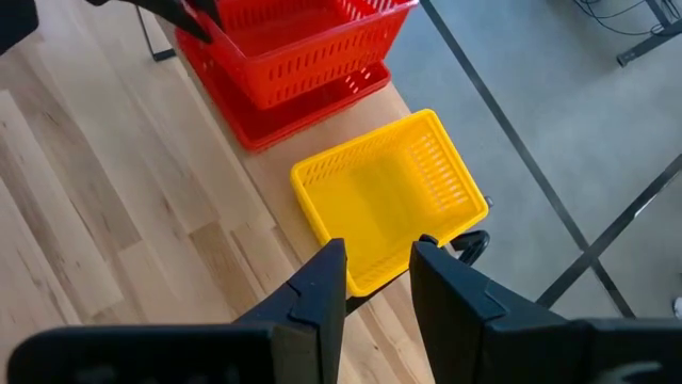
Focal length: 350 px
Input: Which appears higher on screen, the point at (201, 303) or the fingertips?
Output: the fingertips
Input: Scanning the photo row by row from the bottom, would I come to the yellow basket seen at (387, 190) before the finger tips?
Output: no
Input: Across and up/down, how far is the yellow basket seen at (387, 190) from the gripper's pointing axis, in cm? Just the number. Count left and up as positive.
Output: -3.0, -6.7
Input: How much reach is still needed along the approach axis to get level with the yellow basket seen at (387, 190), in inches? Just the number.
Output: 9.3
